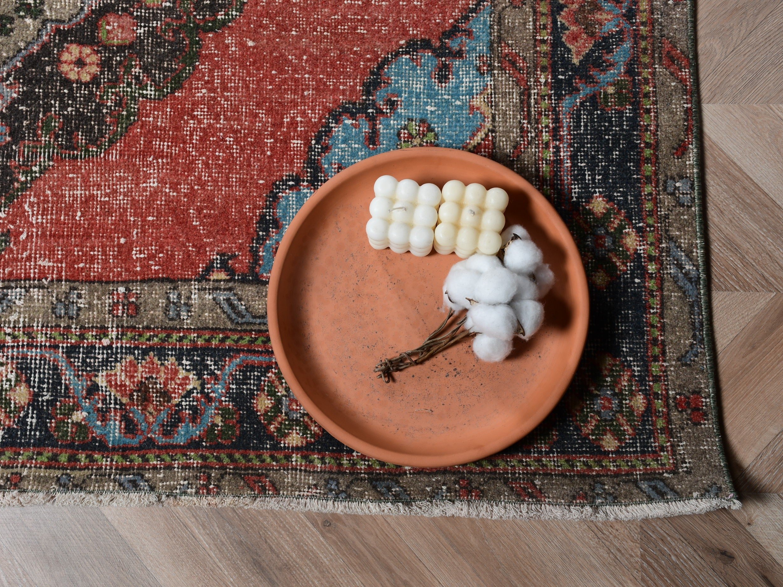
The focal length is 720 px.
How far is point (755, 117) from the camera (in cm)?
70.2
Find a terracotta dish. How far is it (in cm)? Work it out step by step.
Pixel: (400, 311)
Opposite edges: (286, 234), (548, 411)
Apparent size = √((548 − 286)² + (411 − 234)²) = 316 px
True size ≈ 27.9 cm
Distance = focal length × true size / apparent size = 720 × 27.9 / 316 = 63.6 cm
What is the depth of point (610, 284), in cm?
68.1
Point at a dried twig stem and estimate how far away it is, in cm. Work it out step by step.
Pixel: (424, 349)
Opposite edges: (379, 375), (464, 323)
Apparent size = √((464 − 379)² + (375 − 323)²) = 100 px
True size ≈ 8.7 cm
Distance = focal length × true size / apparent size = 720 × 8.7 / 100 = 62.6 cm
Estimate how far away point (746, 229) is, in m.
0.693
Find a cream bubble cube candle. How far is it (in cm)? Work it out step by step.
Pixel: (404, 216)
Opposite edges: (403, 180), (404, 252)
Apparent size = √((404 − 403)² + (252 − 180)²) = 72 px
True size ≈ 6.1 cm
Distance = focal length × true size / apparent size = 720 × 6.1 / 72 = 61.0 cm
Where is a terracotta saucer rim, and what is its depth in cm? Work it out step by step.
Pixel: (335, 427)
Opposite edges: (333, 179), (499, 451)
Apparent size = √((499 − 333)² + (451 − 179)²) = 319 px
True size ≈ 27.1 cm
Distance = focal length × true size / apparent size = 720 × 27.1 / 319 = 61.2 cm
